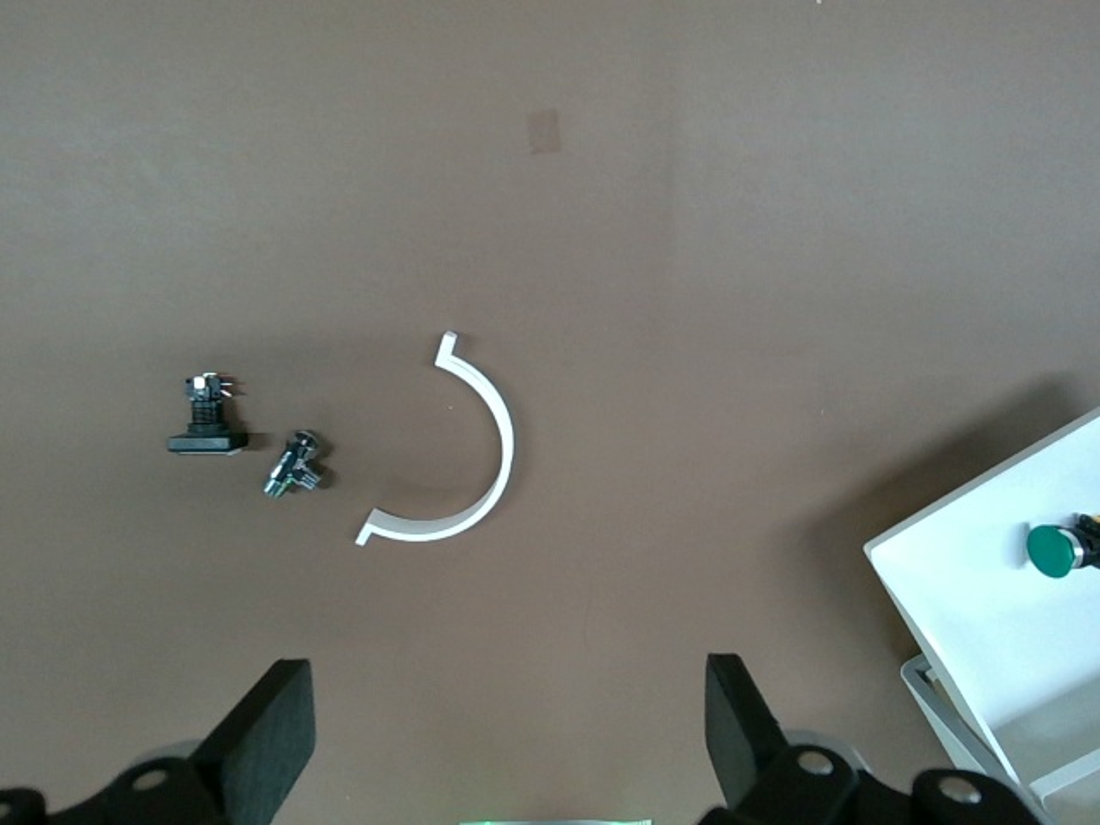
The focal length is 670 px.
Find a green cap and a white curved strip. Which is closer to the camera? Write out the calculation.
Green cap: pixel (1052, 545), depth: about 50.0 cm
White curved strip: pixel (387, 525), depth: about 56.3 cm
Depths: 50.0 < 56.3
Closer to the camera: green cap
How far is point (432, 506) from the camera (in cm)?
57.1
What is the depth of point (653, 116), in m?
0.49
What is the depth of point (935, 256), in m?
0.52
